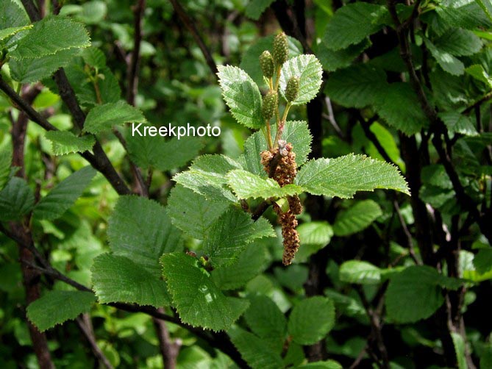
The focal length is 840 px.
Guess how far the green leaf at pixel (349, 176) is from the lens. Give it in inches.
13.0 inches
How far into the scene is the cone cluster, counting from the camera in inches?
13.4 inches
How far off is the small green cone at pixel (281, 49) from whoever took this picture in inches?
12.9 inches
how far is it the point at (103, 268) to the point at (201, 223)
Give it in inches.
1.9 inches
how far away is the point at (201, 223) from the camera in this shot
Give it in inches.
15.1 inches
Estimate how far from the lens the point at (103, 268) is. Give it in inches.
14.4 inches
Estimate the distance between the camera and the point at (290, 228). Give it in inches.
13.4 inches
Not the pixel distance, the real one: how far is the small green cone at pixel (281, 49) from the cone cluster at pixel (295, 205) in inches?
2.5 inches
